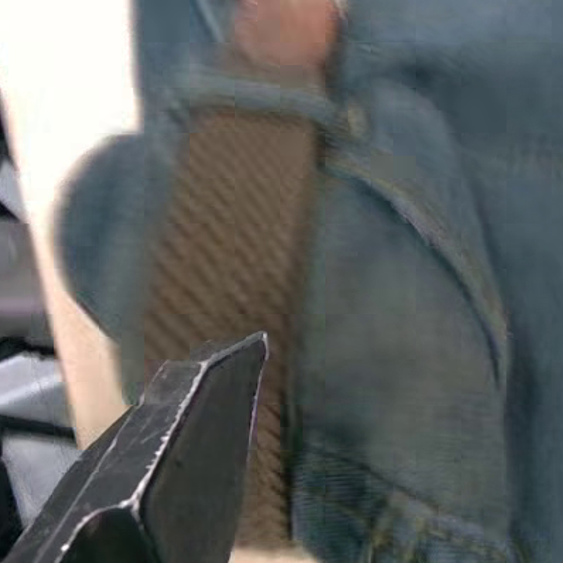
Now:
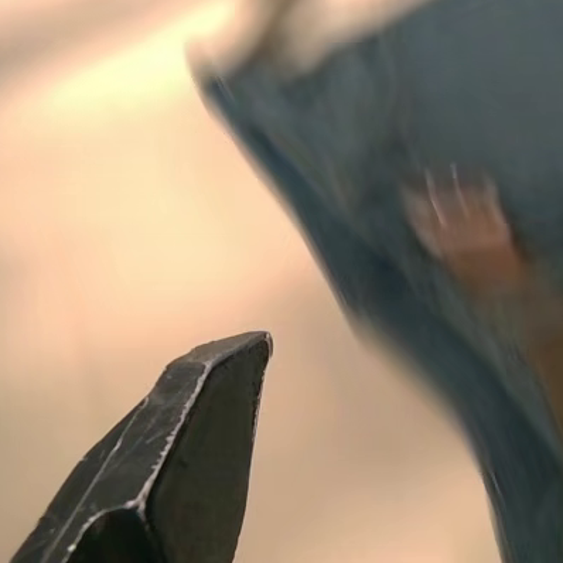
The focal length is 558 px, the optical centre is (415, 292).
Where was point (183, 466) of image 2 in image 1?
on the gripper
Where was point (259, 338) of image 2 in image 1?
on the gripper
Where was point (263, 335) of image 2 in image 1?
on the gripper
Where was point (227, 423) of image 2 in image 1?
on the gripper
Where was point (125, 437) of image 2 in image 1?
on the gripper
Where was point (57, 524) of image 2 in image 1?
on the gripper
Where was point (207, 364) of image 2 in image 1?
on the gripper
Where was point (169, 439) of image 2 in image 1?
on the gripper
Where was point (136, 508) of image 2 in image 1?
on the gripper
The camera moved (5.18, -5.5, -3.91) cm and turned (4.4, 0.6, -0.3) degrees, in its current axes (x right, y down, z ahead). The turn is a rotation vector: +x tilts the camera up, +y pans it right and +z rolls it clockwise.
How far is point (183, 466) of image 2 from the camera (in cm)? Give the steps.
Same point in image 1: it moves with the camera, so can't triangulate
Estimated depth: about 6.5 cm
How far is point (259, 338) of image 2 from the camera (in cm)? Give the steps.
Same point in image 1: it moves with the camera, so can't triangulate
Estimated depth: about 10.0 cm
